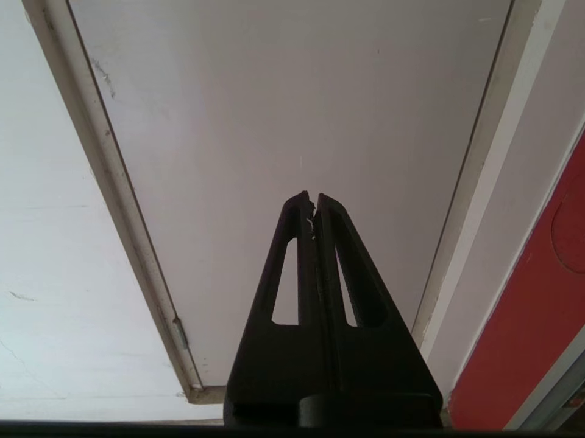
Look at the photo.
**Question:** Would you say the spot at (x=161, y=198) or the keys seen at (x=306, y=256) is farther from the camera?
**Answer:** I don't see the keys anywhere in the frame.

**Question:** Range to the spot at (x=24, y=24)?
**Answer:** Approximately 425 mm.

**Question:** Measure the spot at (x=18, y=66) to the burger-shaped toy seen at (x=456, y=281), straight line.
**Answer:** This photo doesn't show any burger-shaped toy.

**Question:** What's the camera-distance offset of the spot at (x=487, y=339) beyond the white panel door seen at (x=282, y=110)?
**Answer:** 260 mm, approximately.

**Question:** Does this frame include the can? Return a boolean.
**Answer:** false

